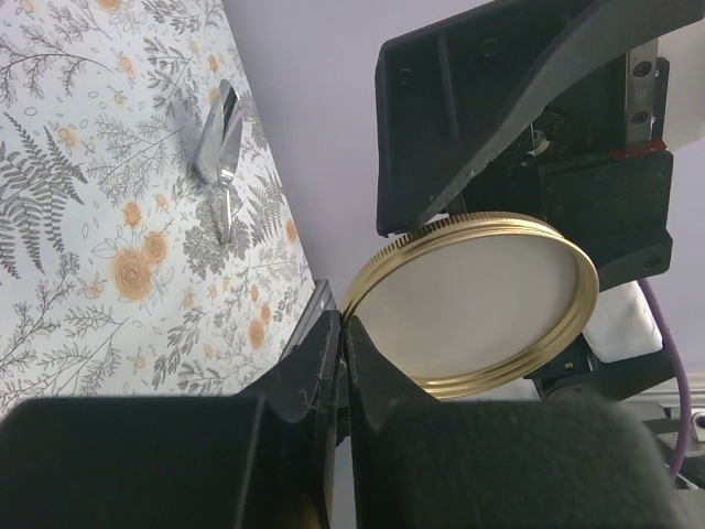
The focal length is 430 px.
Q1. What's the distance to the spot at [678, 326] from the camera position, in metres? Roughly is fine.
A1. About 0.73 metres.

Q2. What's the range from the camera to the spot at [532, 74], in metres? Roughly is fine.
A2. About 0.13 metres.

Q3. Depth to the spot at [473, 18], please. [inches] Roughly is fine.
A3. About 6 inches.

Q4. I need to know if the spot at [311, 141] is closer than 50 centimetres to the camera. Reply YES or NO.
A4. NO.

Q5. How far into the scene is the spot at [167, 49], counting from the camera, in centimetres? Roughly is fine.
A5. About 47 centimetres.

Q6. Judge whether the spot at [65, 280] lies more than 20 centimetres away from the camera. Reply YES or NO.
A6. YES.

